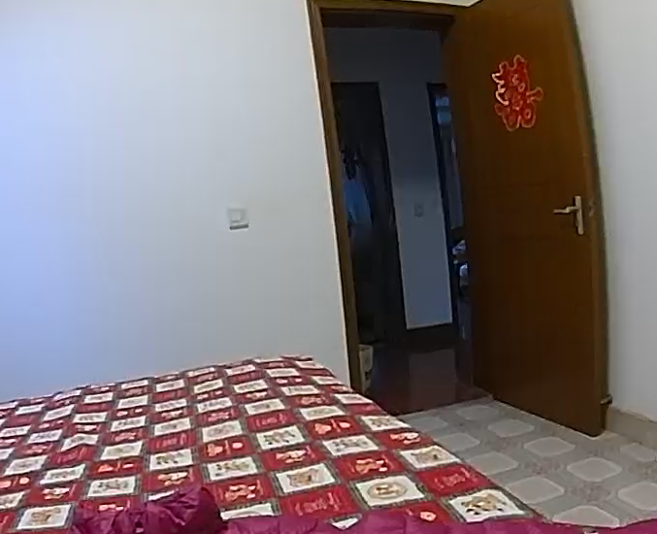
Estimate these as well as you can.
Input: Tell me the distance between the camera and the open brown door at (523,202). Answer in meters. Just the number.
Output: 2.71
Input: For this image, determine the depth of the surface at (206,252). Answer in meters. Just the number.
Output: 2.60
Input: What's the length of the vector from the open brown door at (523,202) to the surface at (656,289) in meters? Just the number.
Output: 0.80
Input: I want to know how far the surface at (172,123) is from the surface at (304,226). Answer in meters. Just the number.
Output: 0.76
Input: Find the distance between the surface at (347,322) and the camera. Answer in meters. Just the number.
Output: 2.83
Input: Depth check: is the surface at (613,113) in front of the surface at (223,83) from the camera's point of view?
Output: yes
